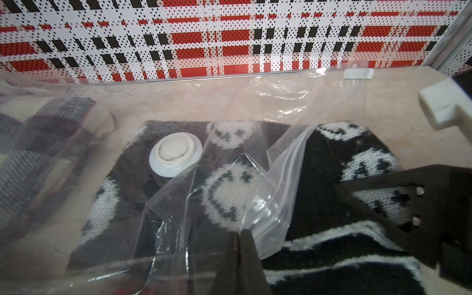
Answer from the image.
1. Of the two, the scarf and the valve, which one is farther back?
valve
